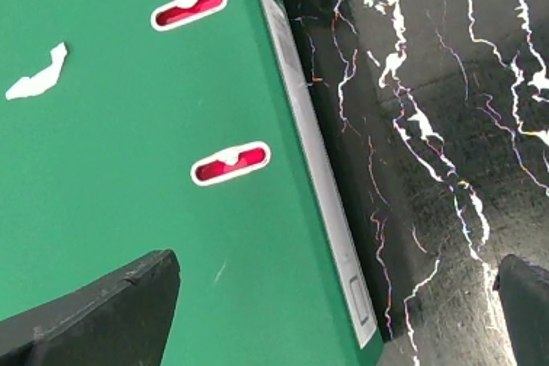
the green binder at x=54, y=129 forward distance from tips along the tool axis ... 13.2 centimetres
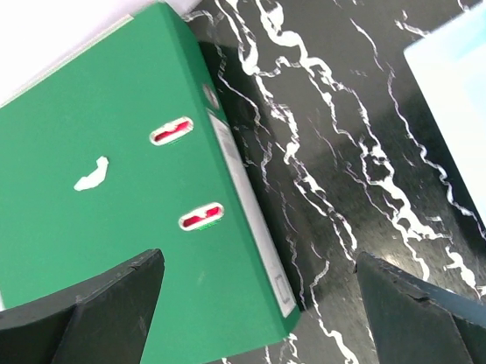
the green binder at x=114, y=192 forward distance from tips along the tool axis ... 13.4 centimetres
